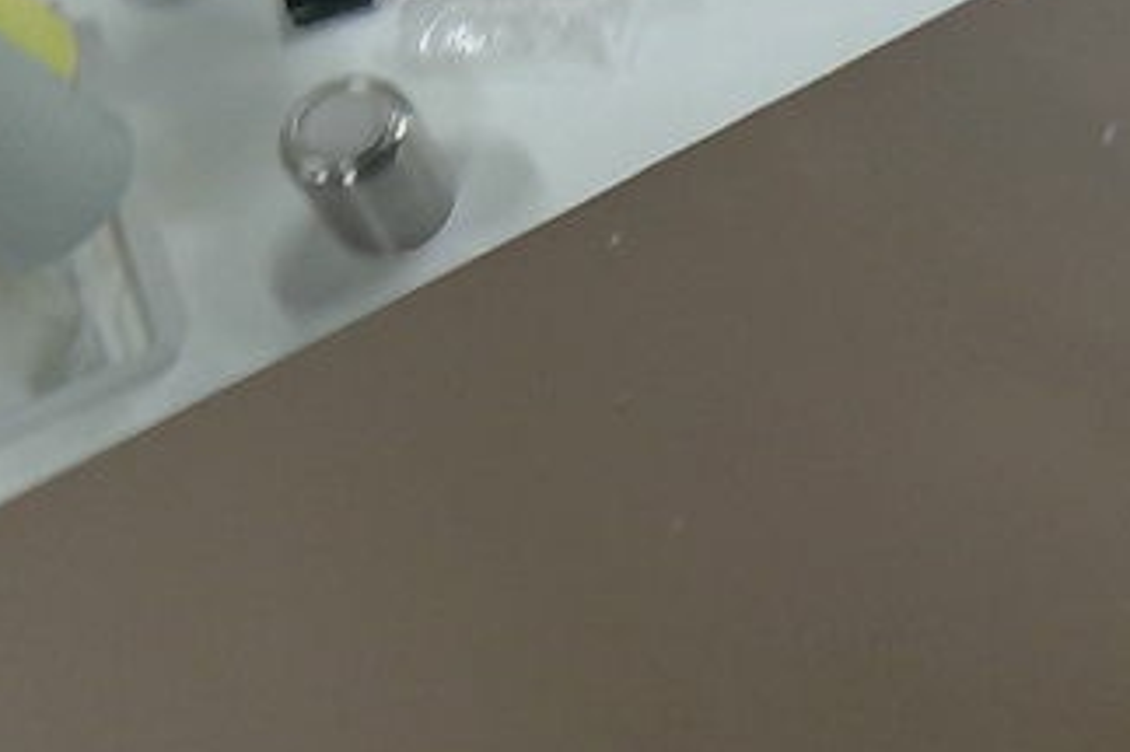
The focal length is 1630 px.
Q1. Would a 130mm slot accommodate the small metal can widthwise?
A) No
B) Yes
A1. B

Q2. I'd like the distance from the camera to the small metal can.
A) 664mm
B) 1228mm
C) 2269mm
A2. A

